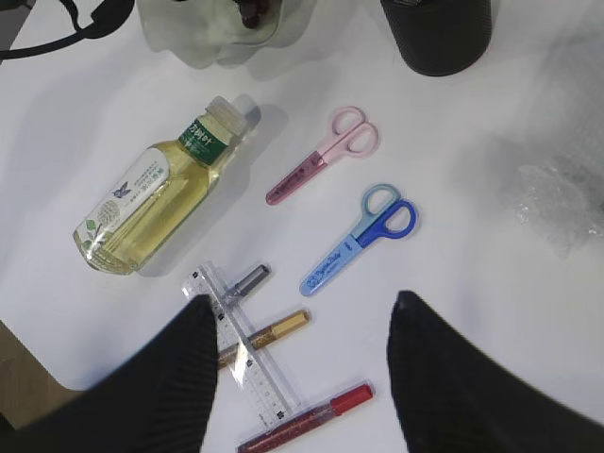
Can you confirm the crumpled plastic sheet at (x=557, y=204) lies to the right of the end effector?
yes
What's the approach-axis offset to the crumpled plastic sheet at (x=557, y=204) from the fingertips? Answer in a sentence.
Along the tool axis, the crumpled plastic sheet at (x=557, y=204) sits beyond the tool tip by 22 cm.
